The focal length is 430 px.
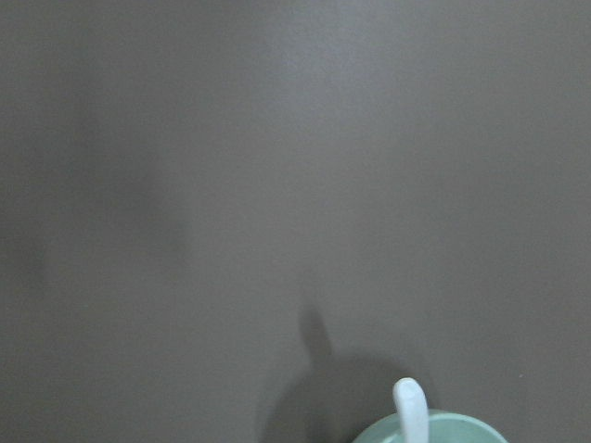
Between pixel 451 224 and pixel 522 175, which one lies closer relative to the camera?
pixel 451 224

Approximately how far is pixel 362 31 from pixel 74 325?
10.63 inches

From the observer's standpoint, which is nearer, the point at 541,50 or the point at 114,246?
the point at 114,246

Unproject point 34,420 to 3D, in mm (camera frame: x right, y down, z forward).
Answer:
(-142, 109, 233)

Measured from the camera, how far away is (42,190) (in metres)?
0.241

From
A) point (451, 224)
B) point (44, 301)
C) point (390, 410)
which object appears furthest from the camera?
point (451, 224)

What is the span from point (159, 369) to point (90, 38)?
200mm

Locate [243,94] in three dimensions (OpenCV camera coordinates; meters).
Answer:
(-0.034, -0.083, 0.281)

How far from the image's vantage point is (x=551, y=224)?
14.09 inches

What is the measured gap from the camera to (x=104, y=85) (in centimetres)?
25.5

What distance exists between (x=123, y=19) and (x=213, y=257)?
0.505ft

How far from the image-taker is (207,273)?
0.267m

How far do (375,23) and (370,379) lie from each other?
25.5 centimetres

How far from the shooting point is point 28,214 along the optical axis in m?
0.239

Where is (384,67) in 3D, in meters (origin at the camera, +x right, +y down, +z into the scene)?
(0.065, -0.113, 0.316)

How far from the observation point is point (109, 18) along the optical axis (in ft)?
0.849

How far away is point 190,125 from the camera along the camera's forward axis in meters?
0.269

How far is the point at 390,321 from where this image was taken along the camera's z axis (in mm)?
304

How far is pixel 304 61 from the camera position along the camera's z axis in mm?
296

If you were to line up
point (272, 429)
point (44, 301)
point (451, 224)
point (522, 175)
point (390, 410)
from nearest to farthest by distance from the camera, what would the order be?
point (44, 301)
point (272, 429)
point (390, 410)
point (451, 224)
point (522, 175)

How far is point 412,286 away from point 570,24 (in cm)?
28.0

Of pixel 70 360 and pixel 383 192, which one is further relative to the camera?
pixel 383 192

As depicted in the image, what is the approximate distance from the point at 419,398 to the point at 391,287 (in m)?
0.088
